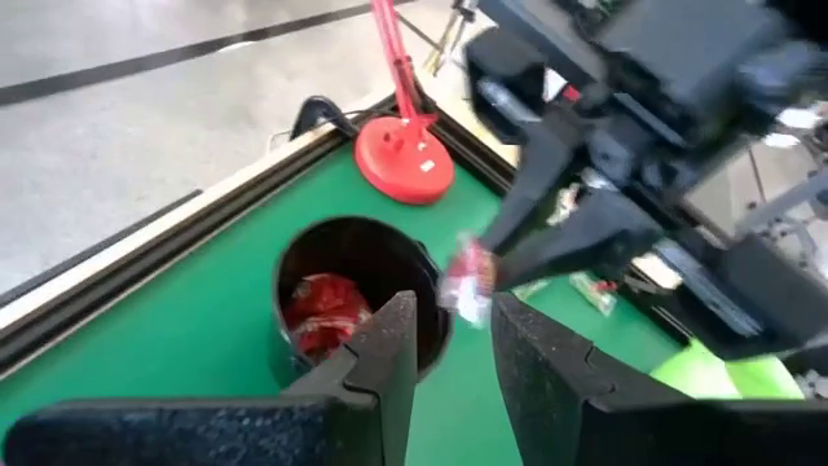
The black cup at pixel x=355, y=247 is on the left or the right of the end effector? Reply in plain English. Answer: Measured against the claw, the black cup at pixel x=355, y=247 lies left.
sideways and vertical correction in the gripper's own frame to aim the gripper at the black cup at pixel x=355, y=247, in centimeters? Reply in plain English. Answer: To center the black cup at pixel x=355, y=247 on the tool axis, the gripper moves 6.8 centimeters left and 8.4 centimeters down.
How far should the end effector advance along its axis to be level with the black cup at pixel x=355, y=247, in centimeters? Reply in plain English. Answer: Along the tool axis, the black cup at pixel x=355, y=247 sits beyond the tool tip by 25.7 centimeters.
